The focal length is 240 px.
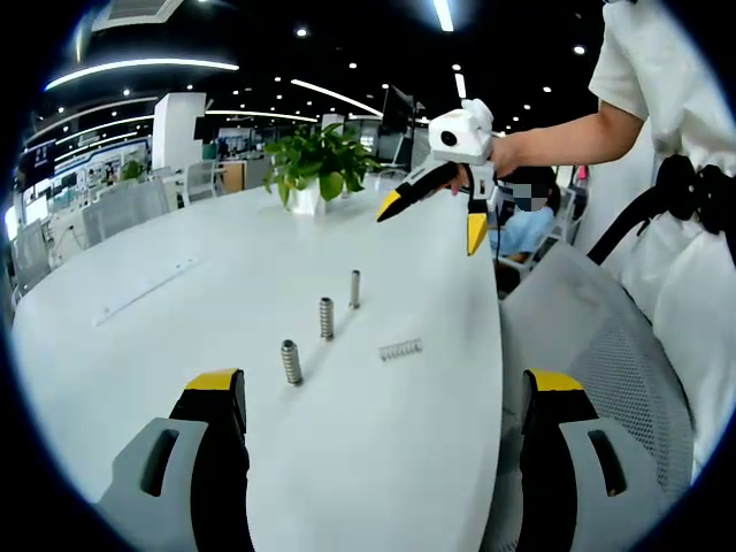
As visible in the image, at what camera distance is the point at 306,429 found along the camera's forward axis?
0.181 metres

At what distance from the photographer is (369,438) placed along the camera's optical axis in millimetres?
182

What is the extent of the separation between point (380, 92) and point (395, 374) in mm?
6141

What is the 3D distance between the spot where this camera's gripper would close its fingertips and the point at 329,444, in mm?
120

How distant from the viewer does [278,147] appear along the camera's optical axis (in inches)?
27.37

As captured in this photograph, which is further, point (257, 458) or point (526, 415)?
point (257, 458)

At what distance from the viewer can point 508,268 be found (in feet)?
3.452

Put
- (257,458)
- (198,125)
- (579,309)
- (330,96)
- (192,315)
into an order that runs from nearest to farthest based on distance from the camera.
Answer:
(257,458) < (579,309) < (192,315) < (198,125) < (330,96)

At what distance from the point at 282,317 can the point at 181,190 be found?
2969 mm

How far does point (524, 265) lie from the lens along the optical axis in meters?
0.998

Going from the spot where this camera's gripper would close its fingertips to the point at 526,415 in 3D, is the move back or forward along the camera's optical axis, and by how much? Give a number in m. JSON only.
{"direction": "back", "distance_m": 0.041}

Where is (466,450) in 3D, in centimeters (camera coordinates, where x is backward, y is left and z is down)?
(-17.1, -8.2, 16.9)

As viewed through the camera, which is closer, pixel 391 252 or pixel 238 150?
pixel 391 252

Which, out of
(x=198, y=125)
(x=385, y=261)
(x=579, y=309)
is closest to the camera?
(x=579, y=309)

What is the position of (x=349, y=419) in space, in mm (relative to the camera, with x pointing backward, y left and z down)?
(-198, 28, 141)

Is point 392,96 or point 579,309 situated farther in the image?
point 392,96

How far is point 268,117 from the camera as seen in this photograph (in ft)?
16.984

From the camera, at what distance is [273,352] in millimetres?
257

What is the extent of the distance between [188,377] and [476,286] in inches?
19.28

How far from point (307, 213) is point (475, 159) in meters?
0.599

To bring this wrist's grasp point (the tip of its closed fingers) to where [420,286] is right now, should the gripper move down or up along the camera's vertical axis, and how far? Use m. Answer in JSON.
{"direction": "up", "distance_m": 0.028}

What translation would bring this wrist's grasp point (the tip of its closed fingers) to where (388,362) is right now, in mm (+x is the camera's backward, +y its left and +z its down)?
(-153, -8, 49)

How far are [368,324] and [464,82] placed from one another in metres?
5.207

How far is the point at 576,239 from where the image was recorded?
2.355 metres

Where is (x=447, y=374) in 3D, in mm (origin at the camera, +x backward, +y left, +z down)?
(-259, -81, 122)

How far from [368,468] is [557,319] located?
0.286 m

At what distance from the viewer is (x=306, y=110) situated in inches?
216.46
